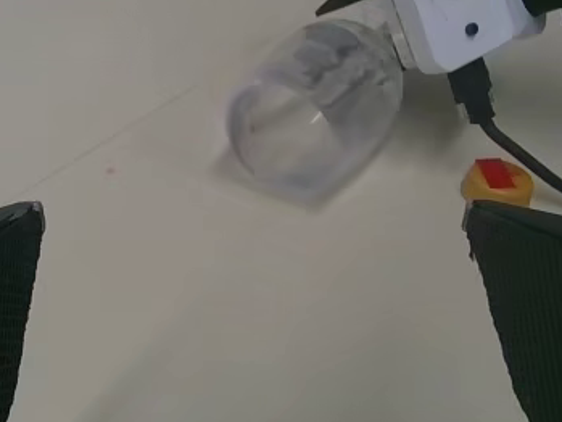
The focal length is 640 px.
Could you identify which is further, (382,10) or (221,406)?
(382,10)

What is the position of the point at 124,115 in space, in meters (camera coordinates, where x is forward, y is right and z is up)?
(0.381, -0.096, 0.059)

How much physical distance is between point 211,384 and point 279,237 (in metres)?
0.086

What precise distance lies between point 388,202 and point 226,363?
0.407 feet

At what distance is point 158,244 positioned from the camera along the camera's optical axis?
0.297 metres

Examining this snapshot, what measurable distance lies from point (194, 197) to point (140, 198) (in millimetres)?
27

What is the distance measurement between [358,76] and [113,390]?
0.647 feet

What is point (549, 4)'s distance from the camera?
300mm

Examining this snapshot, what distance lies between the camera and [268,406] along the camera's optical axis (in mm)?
232

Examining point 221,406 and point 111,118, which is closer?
point 221,406

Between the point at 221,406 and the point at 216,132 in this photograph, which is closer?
the point at 221,406

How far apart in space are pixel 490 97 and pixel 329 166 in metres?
0.085

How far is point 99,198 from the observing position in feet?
1.047

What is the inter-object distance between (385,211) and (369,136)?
0.158 ft

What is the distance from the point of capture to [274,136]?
351mm

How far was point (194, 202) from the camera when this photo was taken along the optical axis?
1.050 ft

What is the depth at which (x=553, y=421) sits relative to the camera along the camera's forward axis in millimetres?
87

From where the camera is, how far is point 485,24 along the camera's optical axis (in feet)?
0.981

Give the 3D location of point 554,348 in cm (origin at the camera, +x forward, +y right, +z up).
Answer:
(8.5, 3.4, -1.7)

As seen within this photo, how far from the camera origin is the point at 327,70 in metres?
0.337

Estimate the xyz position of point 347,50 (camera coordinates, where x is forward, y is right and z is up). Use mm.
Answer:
(331, 34, 83)
